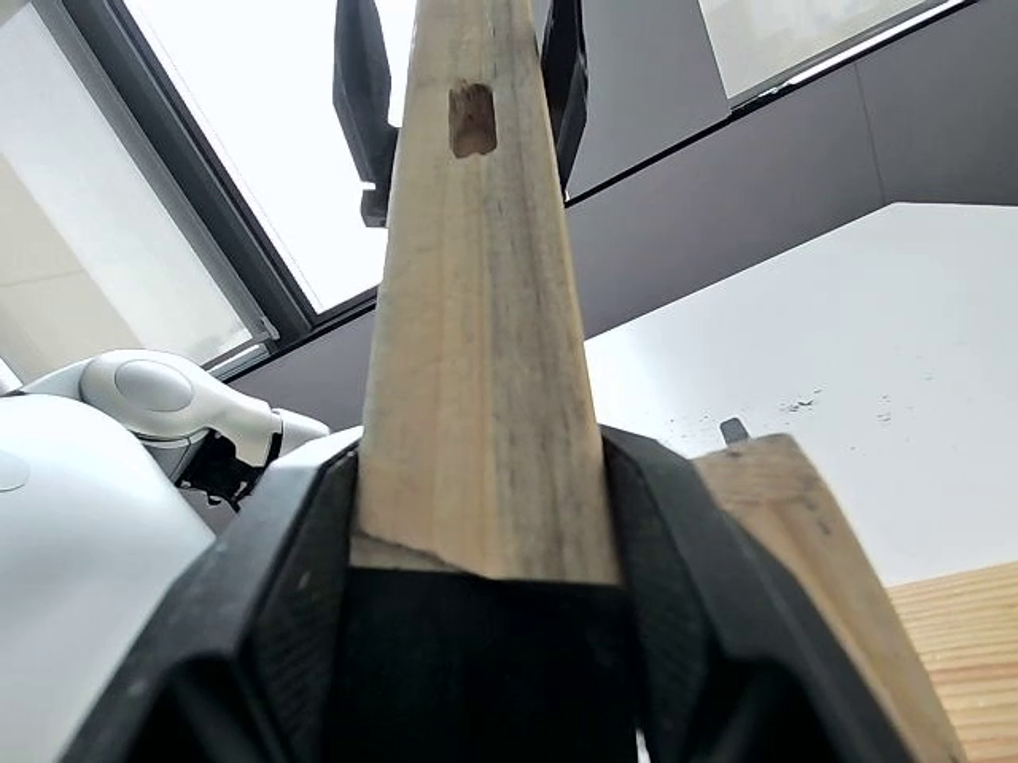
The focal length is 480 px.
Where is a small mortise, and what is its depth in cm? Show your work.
Location: (471, 116)
Edges: (449, 120), (495, 120)
Span in pixels = 495 - 449 = 46 px
Real span ≈ 1.2 cm
Depth = focal length * real span / span in pixels = 480 * 1.2 / 46 = 12.5 cm
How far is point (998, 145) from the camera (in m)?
1.193
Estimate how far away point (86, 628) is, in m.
0.193
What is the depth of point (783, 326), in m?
0.617
